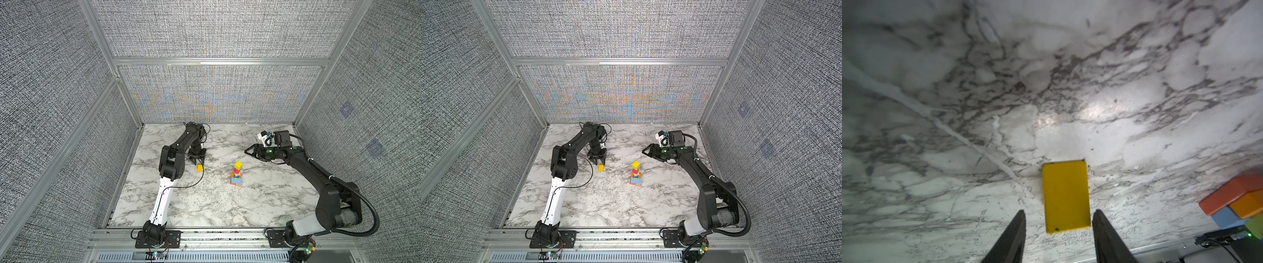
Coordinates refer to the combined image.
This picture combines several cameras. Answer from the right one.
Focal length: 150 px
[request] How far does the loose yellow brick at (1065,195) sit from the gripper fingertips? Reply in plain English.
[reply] Approximately 1.7 cm.
